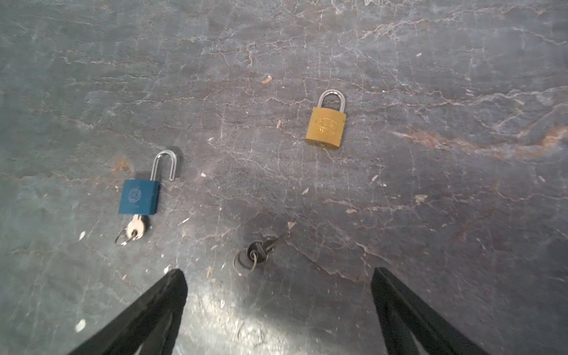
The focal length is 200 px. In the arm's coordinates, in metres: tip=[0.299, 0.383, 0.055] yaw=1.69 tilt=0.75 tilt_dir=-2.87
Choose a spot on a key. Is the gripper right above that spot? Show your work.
Key: pixel (261, 247)
Going straight down, the gripper lands at: (285, 267)
Gap right in the image ~ -0.017 m
Gap up in the image ~ 0.011 m
Image right, in the arm's axes = (cos(yaw), sin(yaw)) = (cos(1.69), sin(1.69)) = (-0.119, 0.993)
Image up, in the arm's axes = (-sin(yaw), cos(yaw)) = (-0.993, -0.119)
Move = gap right * image right + gap up * image up = -0.017 * (-0.119, 0.993) + 0.011 * (-0.993, -0.119) = (-0.009, -0.018) m
New position = tip + move = (0.299, 0.383) + (-0.009, -0.018) = (0.290, 0.365) m
Distance to move = sqrt((-0.009)**2 + (-0.018)**2) = 0.02012 m
Lined up (within 0.02 m)? 0.02012 >= 0.02, so no
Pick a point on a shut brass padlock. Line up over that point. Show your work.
Shut brass padlock: pixel (326, 127)
Going straight down, the gripper lands at: (285, 267)
Gap right in the image ~ 0.032 m
Gap up in the image ~ 0.088 m
Image right, in the arm's axes = (cos(yaw), sin(yaw)) = (cos(1.69), sin(1.69)) = (-0.119, 0.993)
Image up, in the arm's axes = (-sin(yaw), cos(yaw)) = (-0.993, -0.119)
Move = gap right * image right + gap up * image up = 0.032 * (-0.119, 0.993) + 0.088 * (-0.993, -0.119) = (-0.091, 0.021) m
New position = tip + move = (0.299, 0.383) + (-0.091, 0.021) = (0.208, 0.404) m
Distance to move = sqrt((-0.091)**2 + 0.021**2) = 0.093 m
Lined up before moving (within 0.02 m)? 0.093 >= 0.02, so no
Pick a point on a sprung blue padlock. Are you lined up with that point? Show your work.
Sprung blue padlock: pixel (139, 197)
Going straight down, the gripper lands at: (285, 267)
Gap right in the image ~ -0.107 m
Gap up in the image ~ 0.045 m
Image right, in the arm's axes = (cos(yaw), sin(yaw)) = (cos(1.69), sin(1.69)) = (-0.119, 0.993)
Image up, in the arm's axes = (-sin(yaw), cos(yaw)) = (-0.993, -0.119)
Move = gap right * image right + gap up * image up = -0.107 * (-0.119, 0.993) + 0.045 * (-0.993, -0.119) = (-0.032, -0.112) m
New position = tip + move = (0.299, 0.383) + (-0.032, -0.112) = (0.267, 0.271) m
Distance to move = sqrt((-0.032)**2 + (-0.112)**2) = 0.116 m
Lined up (within 0.02 m)? 0.116 >= 0.02, so no
